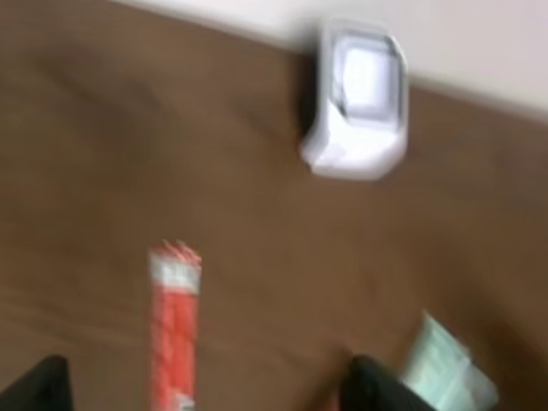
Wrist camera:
How far from the camera would you say the spot at pixel (288, 7) is? [millimetres]
537

Calculate the distance from the spot at pixel (35, 402) to the spot at pixel (233, 99). [millimetres]
477

which one is more distant the spot at pixel (48, 150) or the spot at pixel (523, 402)
spot at pixel (523, 402)

I'm wondering how far the spot at pixel (288, 7) is from the spot at pixel (48, 150). [millimetres]
288

Quick one: depth of the spot at pixel (90, 235)? [millimetres]
410

Roughly how far is the spot at pixel (87, 216) from the spot at pixel (523, 402) in the actual scene? [millimetres]
463

I want to know how far the spot at pixel (35, 402) is from the camera. [millimetres]
69

